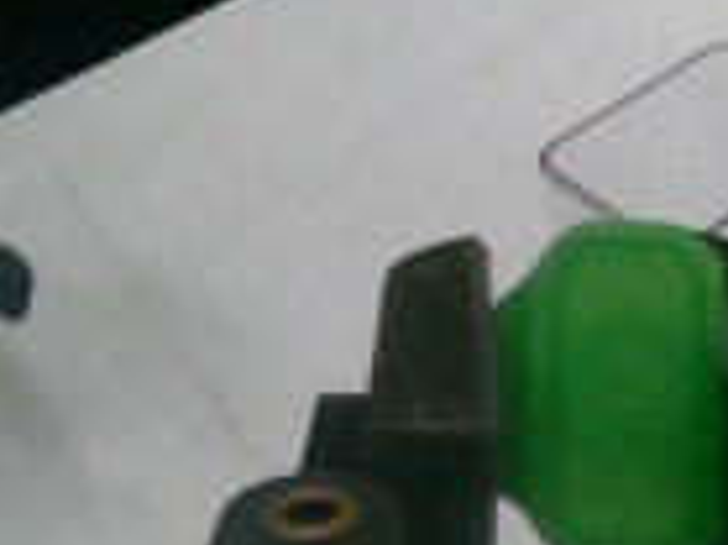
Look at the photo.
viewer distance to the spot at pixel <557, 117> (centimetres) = 43.5
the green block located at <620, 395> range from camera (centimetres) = 8.7
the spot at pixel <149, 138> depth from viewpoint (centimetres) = 49.5
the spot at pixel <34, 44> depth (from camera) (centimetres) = 89.9
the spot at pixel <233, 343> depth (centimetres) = 39.1
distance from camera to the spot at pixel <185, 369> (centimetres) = 38.9
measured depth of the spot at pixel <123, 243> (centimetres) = 44.7
